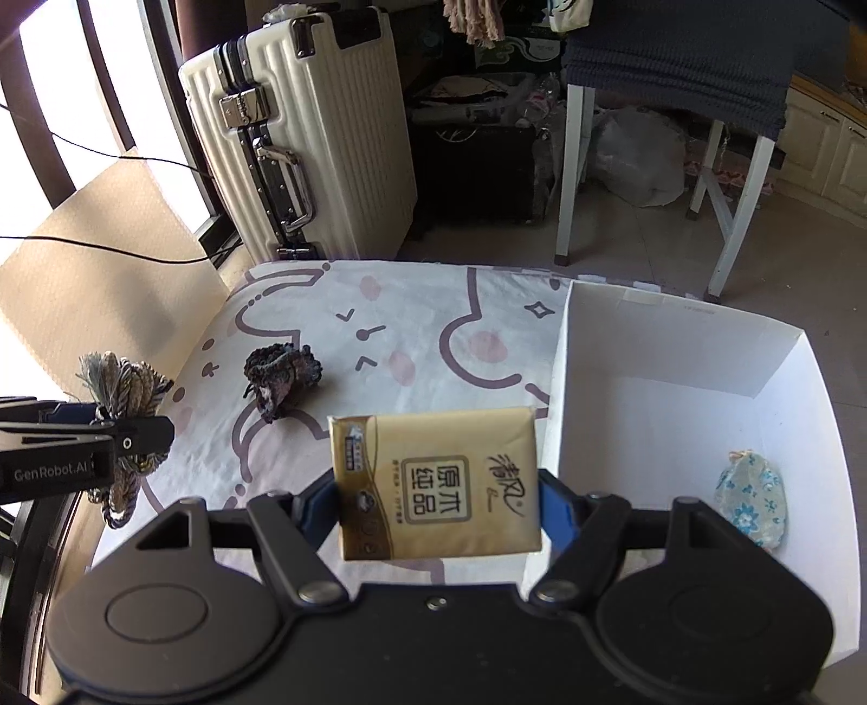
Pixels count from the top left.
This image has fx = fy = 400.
With two side-by-side cameras at this spot, which would have the bigger pixel offset between views: the tan tissue pack located at x=428, y=486 or the blue floral pouch located at x=751, y=498? -> the tan tissue pack
After a quarter turn to the right, which edge would the white box located at x=664, y=383 be closer to, the bottom or top? -> bottom
If the blue floral pouch located at x=751, y=498 and the tan tissue pack located at x=428, y=486 were both pushed rightward across the camera's view, which of the tan tissue pack located at x=428, y=486 or the blue floral pouch located at x=751, y=498 would be in the lead? -> the blue floral pouch
